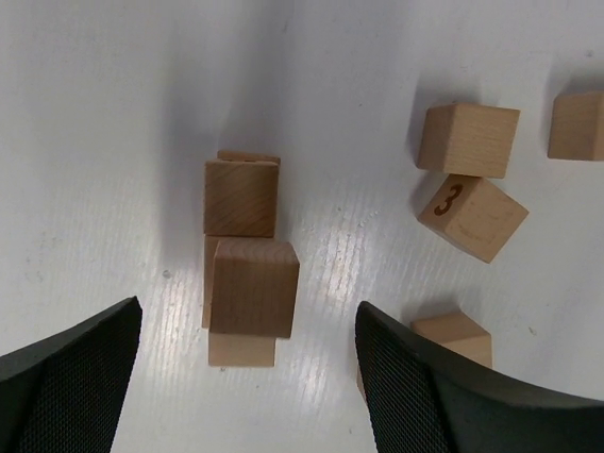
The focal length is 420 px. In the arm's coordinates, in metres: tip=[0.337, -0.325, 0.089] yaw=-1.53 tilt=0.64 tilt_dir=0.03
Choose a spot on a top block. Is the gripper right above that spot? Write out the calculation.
Top block: pixel (254, 287)
Spot straight below the gripper: (245, 307)
Offset right in the image ≈ 0.002 m
Offset up in the image ≈ 0.007 m
Image right, in the arm's axes = (cos(yaw), sin(yaw)) = (cos(-1.53), sin(-1.53)) = (0.041, -0.999)
Image up, in the arm's axes = (-sin(yaw), cos(yaw)) = (0.999, 0.041)
Move = offset right × image right + offset up × image up = 0.002 × (0.041, -0.999) + 0.007 × (0.999, 0.041) = (0.007, -0.002) m
Goal = tip + move = (0.337, -0.325) + (0.007, -0.002) = (0.344, -0.327) m
Distance to move = √(0.007² + (-0.002)²) = 0.007 m
Lined up (within 0.02 m)? 0.007 < 0.02, so yes
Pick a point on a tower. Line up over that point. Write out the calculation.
Tower: pixel (248, 265)
Spot straight below the gripper: (245, 307)
Offset right in the image ≈ 0.001 m
Offset up in the image ≈ 0.015 m
Image right, in the arm's axes = (cos(yaw), sin(yaw)) = (cos(-1.53), sin(-1.53)) = (0.041, -0.999)
Image up, in the arm's axes = (-sin(yaw), cos(yaw)) = (0.999, 0.041)
Move = offset right × image right + offset up × image up = 0.001 × (0.041, -0.999) + 0.015 × (0.999, 0.041) = (0.015, 0.000) m
Goal = tip + move = (0.337, -0.325) + (0.015, 0.000) = (0.352, -0.325) m
Distance to move = √(0.015² + 0.000²) = 0.015 m
Lined up to begin with (within 0.02 m)? 0.015 < 0.02, so yes
